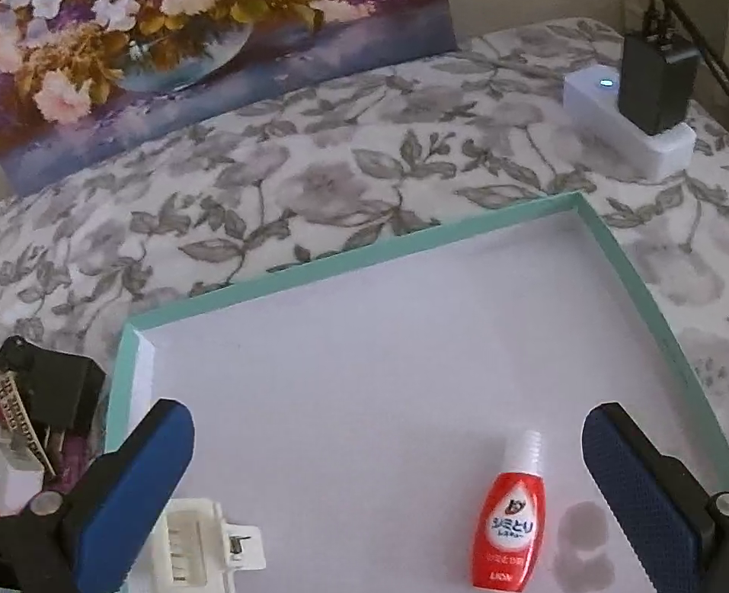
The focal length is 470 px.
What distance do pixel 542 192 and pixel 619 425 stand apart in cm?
23.6

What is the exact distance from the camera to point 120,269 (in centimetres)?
34.7

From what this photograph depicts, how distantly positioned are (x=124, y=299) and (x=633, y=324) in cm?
34.0

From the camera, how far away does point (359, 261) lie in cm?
26.1

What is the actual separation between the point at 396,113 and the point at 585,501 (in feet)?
1.08

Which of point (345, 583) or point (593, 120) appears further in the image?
point (593, 120)

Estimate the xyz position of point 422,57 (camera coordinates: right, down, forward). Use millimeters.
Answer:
(58, -242, 430)

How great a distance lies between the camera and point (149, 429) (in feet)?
0.30

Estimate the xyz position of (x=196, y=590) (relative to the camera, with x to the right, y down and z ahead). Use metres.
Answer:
(-0.074, 0.130, 0.168)

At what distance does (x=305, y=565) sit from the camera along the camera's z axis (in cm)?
19.1

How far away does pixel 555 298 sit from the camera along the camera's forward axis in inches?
9.43

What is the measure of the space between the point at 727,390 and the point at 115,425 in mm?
329

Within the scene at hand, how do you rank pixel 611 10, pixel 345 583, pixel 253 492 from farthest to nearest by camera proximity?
pixel 611 10 > pixel 253 492 > pixel 345 583

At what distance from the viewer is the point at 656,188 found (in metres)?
0.27

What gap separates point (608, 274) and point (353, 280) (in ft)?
0.47

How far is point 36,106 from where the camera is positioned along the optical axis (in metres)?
0.42

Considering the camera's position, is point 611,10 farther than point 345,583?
Yes

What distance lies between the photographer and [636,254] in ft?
0.81

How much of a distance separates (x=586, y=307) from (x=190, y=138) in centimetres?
40.3

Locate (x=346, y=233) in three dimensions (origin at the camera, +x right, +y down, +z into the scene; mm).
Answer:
(-12, -42, 309)

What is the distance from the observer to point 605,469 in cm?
8.9

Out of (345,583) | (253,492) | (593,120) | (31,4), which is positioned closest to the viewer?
(345,583)

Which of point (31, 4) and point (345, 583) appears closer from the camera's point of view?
point (345, 583)
